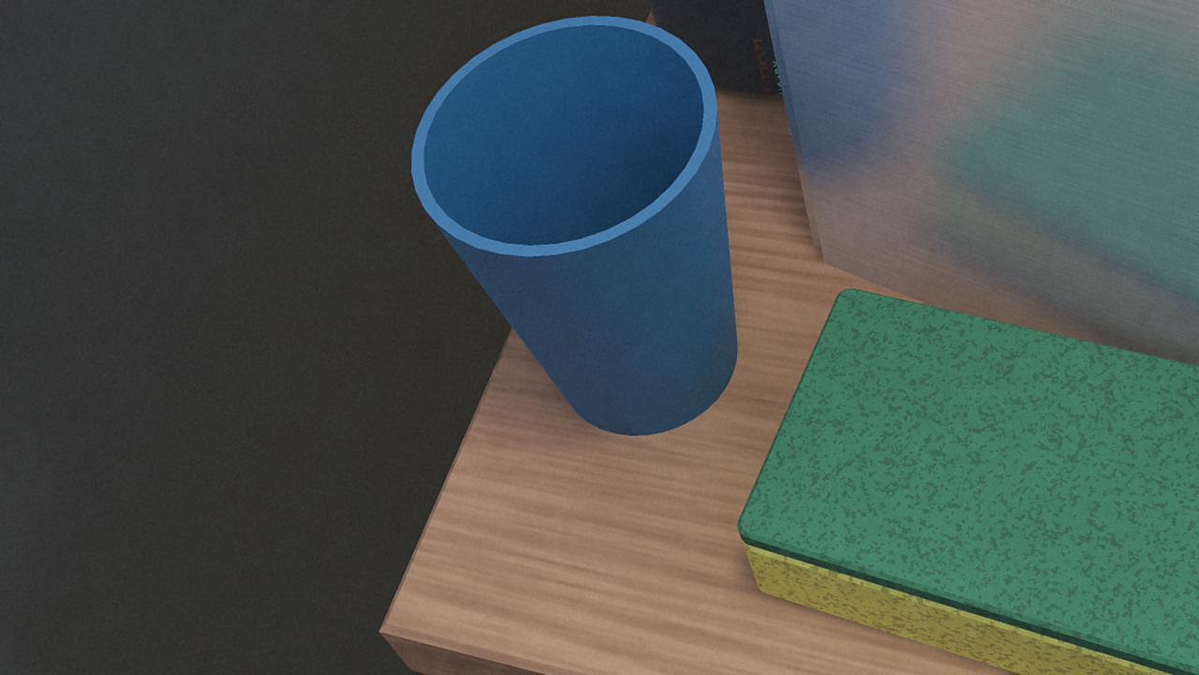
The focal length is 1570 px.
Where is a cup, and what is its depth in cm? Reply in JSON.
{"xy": [579, 172], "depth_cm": 41.5}
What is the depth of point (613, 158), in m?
0.413
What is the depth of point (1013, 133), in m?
0.348
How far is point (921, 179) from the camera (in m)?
0.382
